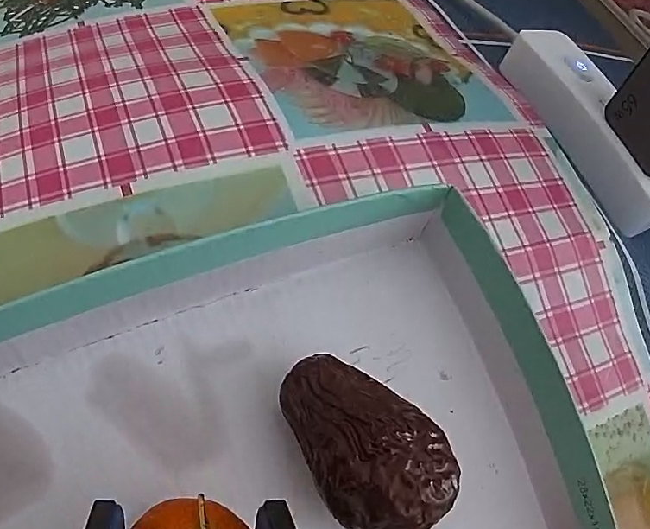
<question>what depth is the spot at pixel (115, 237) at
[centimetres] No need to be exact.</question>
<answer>That's 16 cm.</answer>
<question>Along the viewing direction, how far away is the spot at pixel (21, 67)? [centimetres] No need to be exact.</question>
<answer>I'd estimate 20 cm.</answer>
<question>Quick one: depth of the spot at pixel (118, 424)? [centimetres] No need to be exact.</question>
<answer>Maybe 14 cm.</answer>
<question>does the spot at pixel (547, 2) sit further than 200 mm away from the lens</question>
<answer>Yes.</answer>
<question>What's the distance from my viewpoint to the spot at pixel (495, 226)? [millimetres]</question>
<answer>202 mm from the camera.</answer>
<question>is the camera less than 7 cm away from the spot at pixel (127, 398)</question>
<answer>No.</answer>
